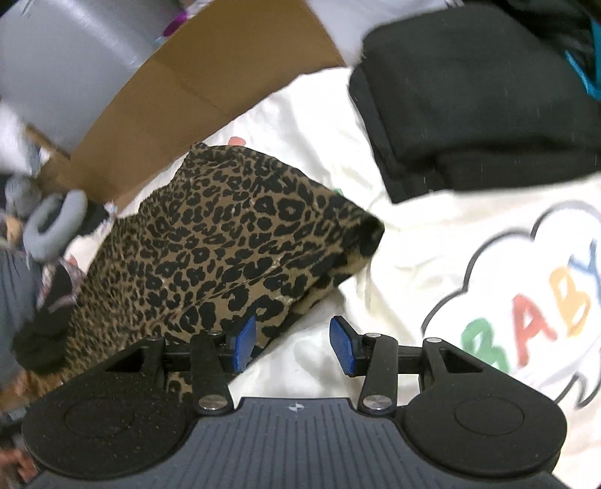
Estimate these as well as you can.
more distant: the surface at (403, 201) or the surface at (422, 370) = The surface at (403, 201)
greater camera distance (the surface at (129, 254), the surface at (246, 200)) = The surface at (129, 254)
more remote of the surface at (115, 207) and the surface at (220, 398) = The surface at (115, 207)
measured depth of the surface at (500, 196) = 15.2 cm
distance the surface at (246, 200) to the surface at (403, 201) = 16.4 cm
